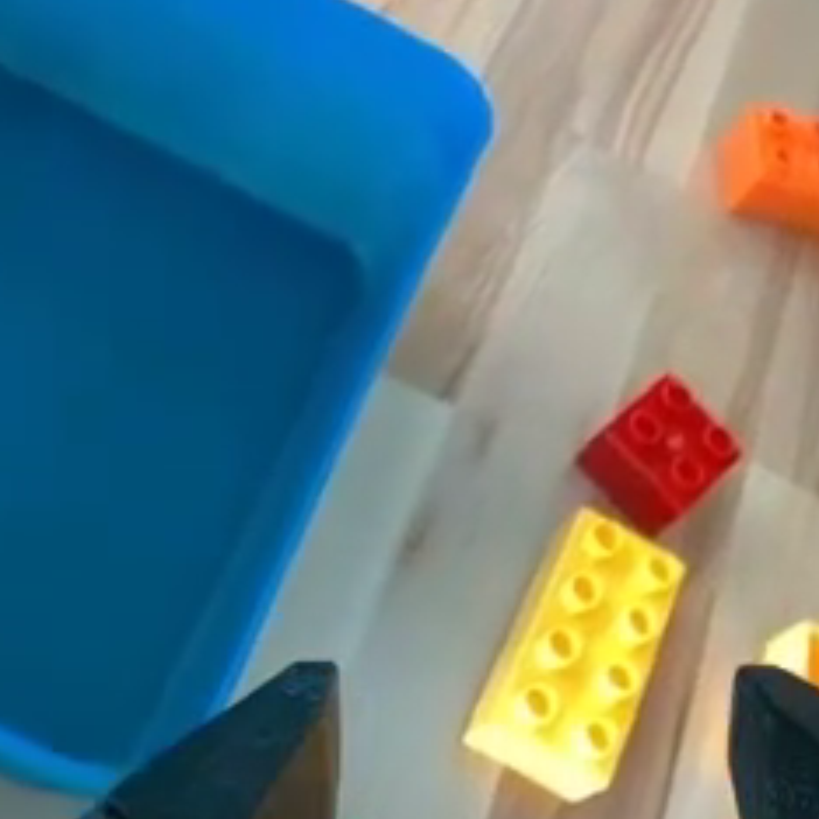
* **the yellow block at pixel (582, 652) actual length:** 67 millimetres.
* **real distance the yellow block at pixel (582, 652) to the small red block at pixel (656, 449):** 65 millimetres.
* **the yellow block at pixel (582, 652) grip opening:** 34 millimetres.
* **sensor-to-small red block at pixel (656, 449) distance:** 302 millimetres.
